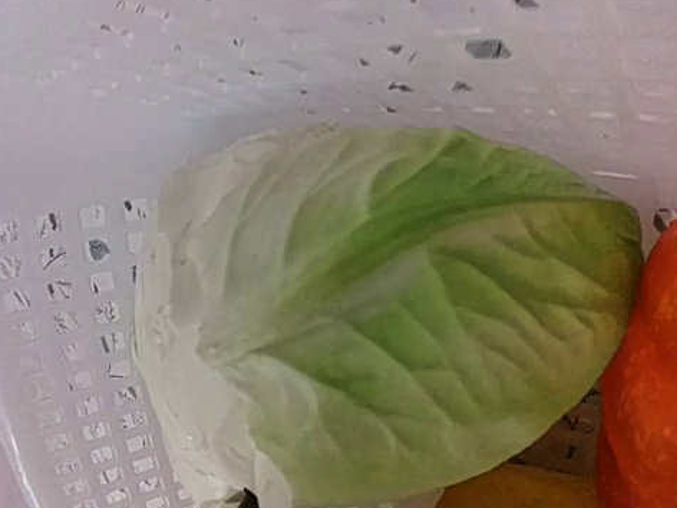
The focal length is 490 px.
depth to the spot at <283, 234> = 7.3 cm
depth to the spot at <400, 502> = 6.4 cm
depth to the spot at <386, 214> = 7.0 cm
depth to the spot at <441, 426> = 6.3 cm
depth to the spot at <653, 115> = 9.1 cm
